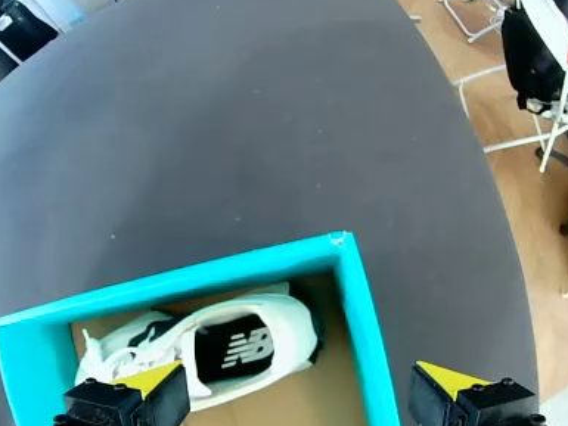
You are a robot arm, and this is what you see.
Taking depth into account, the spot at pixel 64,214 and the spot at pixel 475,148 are 23.0 inches apart.
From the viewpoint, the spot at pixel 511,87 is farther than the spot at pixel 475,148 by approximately 32.9 inches.
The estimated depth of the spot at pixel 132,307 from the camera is 11.6 inches.
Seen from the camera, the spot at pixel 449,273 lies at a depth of 12.4 inches.
